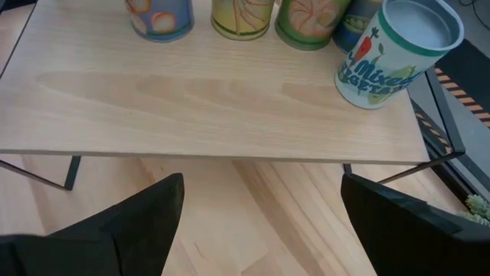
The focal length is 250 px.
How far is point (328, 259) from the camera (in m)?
0.327
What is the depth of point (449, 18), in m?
0.193
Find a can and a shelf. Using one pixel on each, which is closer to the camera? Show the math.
Can: pixel (394, 52), depth ≈ 18.7 cm
Shelf: pixel (215, 108), depth ≈ 23.6 cm
Depths: 18.7 < 23.6
Closer: can
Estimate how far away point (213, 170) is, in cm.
36.0
